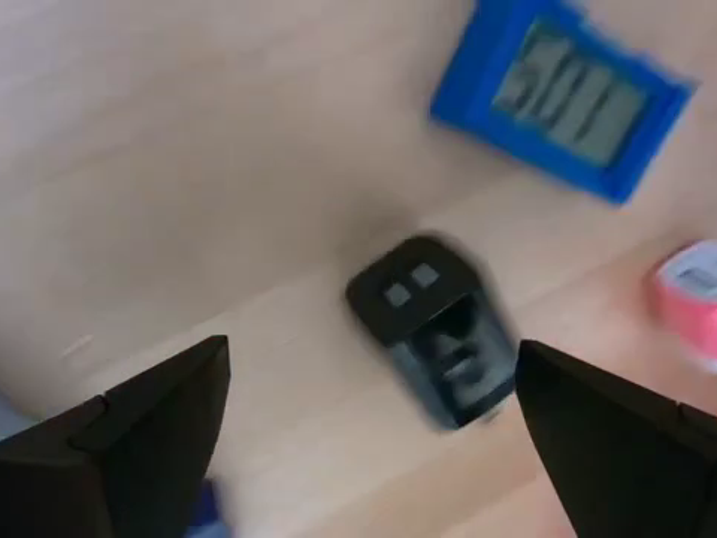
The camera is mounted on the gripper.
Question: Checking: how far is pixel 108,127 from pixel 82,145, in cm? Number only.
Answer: 0.6

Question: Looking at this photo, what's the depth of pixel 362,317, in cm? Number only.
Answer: 12.6

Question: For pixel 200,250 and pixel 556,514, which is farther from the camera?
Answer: pixel 556,514

